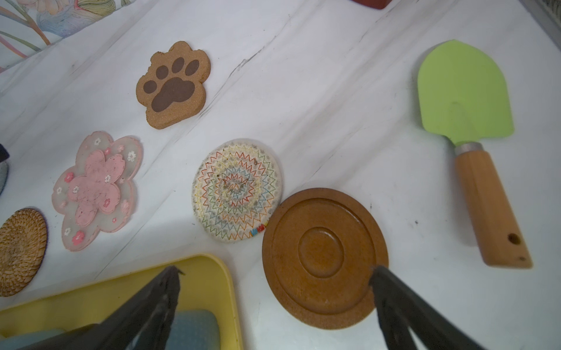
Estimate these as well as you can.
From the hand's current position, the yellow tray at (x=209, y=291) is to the left.
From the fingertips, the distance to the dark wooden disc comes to 3.9 inches.
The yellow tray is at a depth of 7.8 inches.
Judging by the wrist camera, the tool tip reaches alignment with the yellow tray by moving down.
